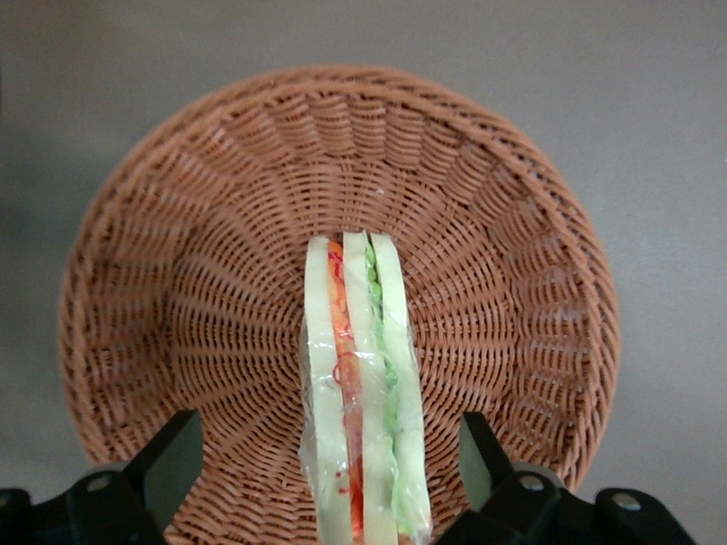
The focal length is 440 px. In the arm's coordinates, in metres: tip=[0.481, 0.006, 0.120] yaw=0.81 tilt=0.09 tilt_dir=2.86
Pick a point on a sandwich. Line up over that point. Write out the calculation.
Sandwich: pixel (361, 397)
Where the gripper would land: (340, 395)
Offset right in the image ≈ 0.008 m
Offset up in the image ≈ -0.002 m
Image right, in the arm's axes = (cos(yaw), sin(yaw)) = (cos(0.81), sin(0.81)) = (0.689, 0.724)
Image up, in the arm's axes = (-sin(yaw), cos(yaw)) = (-0.724, 0.689)
Move = offset right * image right + offset up * image up = 0.008 * (0.689, 0.724) + (-0.002) * (-0.724, 0.689) = (0.007, 0.004) m
New position = tip + move = (0.481, 0.006) + (0.007, 0.004) = (0.488, 0.010) m
Length of the move = sqrt(0.007^2 + 0.004^2) = 0.008 m
Lined up to begin with (within 0.02 m)? 0.008 < 0.02, so yes
